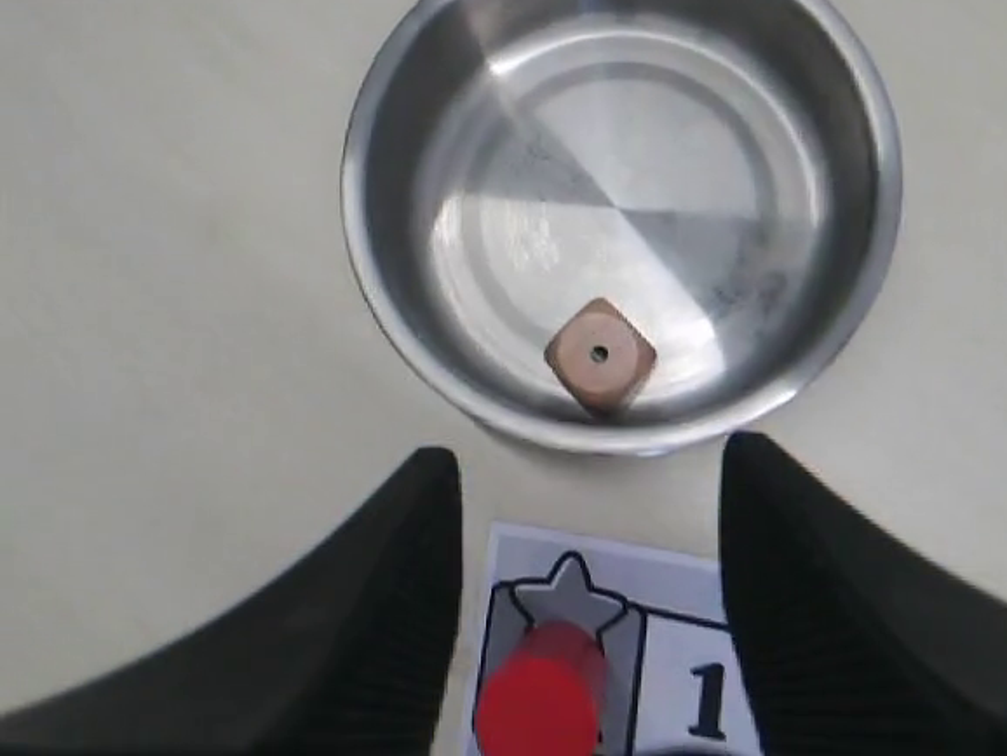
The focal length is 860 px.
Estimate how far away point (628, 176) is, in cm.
31.8
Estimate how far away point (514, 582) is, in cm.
29.4
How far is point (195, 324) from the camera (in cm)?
32.3
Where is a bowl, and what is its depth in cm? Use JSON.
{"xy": [621, 112], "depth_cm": 32.2}
